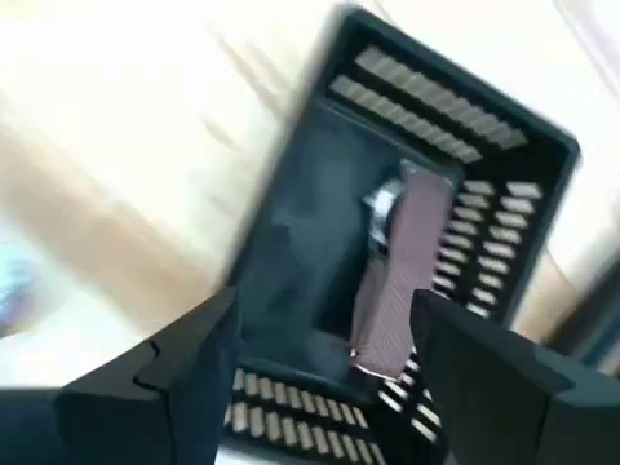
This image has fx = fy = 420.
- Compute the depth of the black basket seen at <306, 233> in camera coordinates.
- 19.6 cm
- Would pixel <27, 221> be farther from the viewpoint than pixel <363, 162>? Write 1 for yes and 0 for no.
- 0
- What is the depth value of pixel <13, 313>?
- 16.5 cm
